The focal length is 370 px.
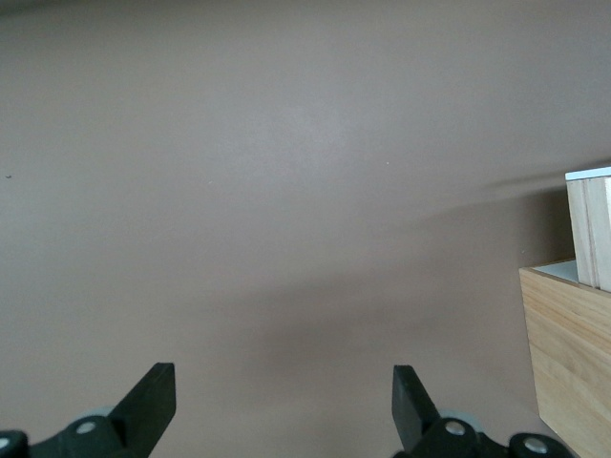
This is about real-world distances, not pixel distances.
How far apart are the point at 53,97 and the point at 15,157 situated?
0.358 ft

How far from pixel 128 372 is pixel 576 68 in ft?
2.75

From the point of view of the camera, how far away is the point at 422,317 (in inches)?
23.16

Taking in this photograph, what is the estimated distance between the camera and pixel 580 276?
0.47m

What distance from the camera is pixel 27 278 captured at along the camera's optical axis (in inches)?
22.55

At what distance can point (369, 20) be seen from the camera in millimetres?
541

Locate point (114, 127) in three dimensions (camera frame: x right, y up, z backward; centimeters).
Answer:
(-29.3, 16.0, -55.4)

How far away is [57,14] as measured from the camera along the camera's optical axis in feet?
1.76

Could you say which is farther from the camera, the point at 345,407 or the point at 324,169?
the point at 345,407

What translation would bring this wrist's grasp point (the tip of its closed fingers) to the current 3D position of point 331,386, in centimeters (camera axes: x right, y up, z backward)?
(4.8, -18.7, -43.2)

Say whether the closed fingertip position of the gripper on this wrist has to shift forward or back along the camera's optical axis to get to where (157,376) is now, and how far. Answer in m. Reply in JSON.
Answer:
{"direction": "back", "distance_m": 0.027}

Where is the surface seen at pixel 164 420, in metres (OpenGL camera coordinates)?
(-0.056, -0.072, -0.142)

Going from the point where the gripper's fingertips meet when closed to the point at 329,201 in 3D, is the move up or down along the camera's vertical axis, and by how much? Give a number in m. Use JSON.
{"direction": "up", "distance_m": 0.110}

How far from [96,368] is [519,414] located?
69.4cm

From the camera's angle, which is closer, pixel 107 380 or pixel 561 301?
pixel 561 301

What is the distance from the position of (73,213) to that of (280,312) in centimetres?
35.5

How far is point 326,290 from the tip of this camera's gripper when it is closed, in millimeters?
420

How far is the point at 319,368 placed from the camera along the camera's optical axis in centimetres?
59.3

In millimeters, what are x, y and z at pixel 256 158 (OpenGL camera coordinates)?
(-79, 113, -561)

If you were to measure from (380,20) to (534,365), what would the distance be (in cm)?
58.7

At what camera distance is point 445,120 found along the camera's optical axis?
0.56 meters

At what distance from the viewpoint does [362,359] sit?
23.34 inches

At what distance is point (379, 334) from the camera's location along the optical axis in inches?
23.22

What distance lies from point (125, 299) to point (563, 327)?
63.8 centimetres

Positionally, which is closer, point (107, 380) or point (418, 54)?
point (418, 54)
